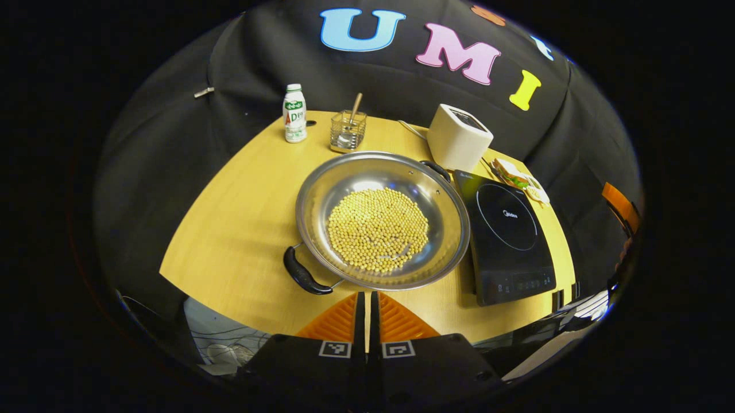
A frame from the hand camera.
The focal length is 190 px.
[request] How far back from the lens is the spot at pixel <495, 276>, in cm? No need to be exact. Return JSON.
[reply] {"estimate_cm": 24}
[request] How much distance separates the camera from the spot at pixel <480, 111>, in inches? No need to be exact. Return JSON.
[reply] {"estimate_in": 26}
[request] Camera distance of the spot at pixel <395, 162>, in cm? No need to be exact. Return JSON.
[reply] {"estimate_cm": 34}
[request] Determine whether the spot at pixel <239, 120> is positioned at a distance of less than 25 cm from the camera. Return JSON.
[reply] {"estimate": false}
